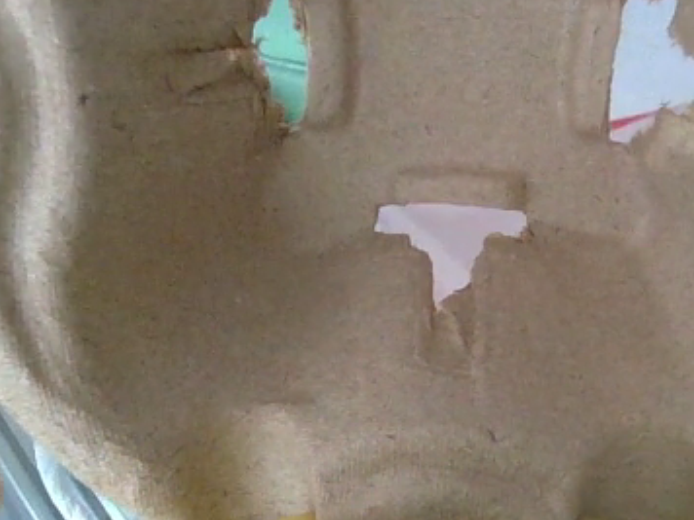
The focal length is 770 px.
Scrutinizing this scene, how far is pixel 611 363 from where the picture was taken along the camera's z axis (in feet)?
0.297

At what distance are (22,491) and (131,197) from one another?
62.4cm

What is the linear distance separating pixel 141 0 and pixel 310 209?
40 mm

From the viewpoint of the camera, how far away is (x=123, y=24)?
0.080 m

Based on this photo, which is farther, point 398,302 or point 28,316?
point 398,302

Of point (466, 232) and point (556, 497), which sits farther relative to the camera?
point (466, 232)

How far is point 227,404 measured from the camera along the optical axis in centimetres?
9.1

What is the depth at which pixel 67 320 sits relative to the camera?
81 mm

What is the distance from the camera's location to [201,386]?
0.091 metres

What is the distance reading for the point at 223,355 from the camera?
94mm

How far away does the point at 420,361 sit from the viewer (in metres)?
0.092

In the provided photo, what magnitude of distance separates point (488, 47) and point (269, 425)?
0.059m

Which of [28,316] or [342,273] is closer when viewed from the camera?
[28,316]

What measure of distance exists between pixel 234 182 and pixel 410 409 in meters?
0.038

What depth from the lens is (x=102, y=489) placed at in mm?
88

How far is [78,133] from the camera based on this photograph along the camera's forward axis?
3.00 inches

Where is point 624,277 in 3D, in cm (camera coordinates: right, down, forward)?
(3.8, 0.2, 10.2)

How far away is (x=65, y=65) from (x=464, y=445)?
5.5cm

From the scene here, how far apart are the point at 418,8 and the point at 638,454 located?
0.213 ft

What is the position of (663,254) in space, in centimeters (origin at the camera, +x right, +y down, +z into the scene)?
(4.3, -0.1, 10.0)

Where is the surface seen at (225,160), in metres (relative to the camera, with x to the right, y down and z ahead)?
(-0.015, -0.012, 0.100)
